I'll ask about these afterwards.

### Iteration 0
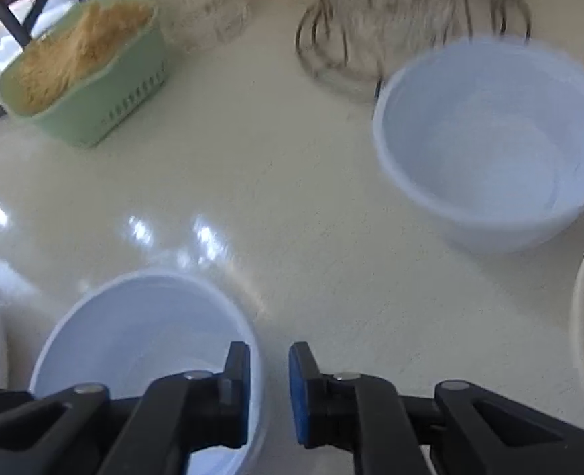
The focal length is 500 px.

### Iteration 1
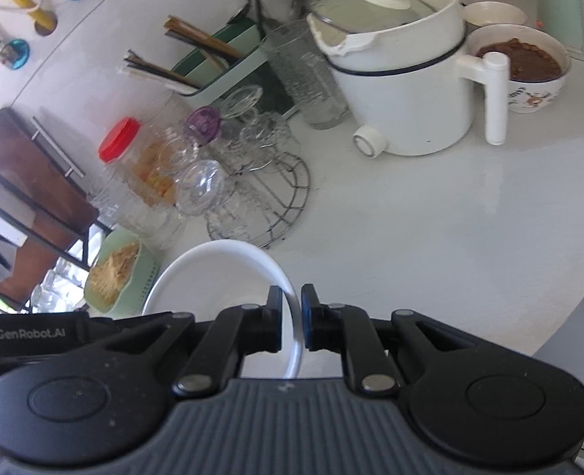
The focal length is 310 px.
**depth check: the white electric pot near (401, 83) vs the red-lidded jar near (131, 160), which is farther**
The red-lidded jar

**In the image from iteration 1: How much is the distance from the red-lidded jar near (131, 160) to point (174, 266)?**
34.7 cm

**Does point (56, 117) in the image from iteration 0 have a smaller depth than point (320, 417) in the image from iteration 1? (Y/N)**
N

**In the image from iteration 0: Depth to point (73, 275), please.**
30.0 cm

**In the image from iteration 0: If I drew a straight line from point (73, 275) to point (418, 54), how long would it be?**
25.0 cm

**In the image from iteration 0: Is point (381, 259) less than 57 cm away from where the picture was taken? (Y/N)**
Y

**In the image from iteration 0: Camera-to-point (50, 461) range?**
6.0 cm

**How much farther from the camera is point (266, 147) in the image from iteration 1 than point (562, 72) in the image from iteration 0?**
15.2 cm

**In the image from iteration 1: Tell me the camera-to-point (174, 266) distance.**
17.8 cm

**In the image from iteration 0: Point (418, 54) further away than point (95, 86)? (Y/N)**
N

